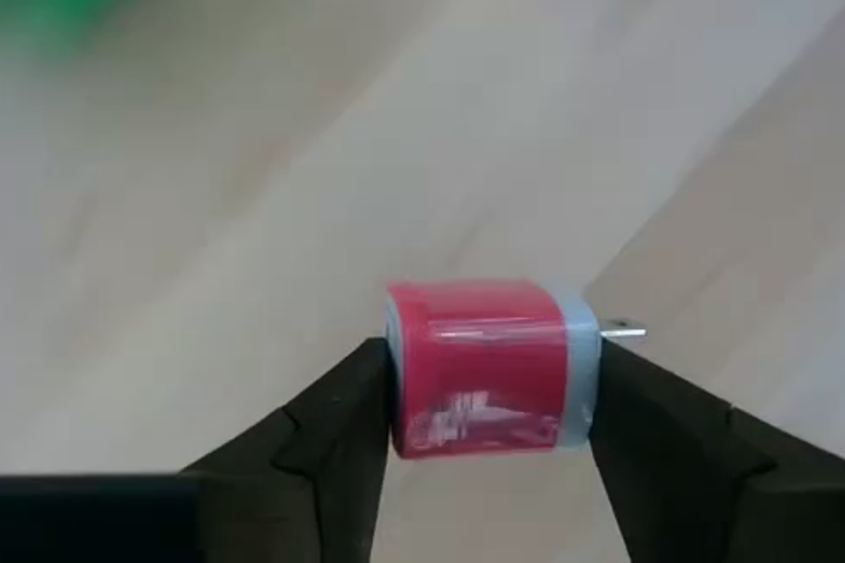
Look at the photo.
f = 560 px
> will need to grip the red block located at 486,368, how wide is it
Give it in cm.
3.4 centimetres.
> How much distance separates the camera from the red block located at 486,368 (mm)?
93 millimetres.
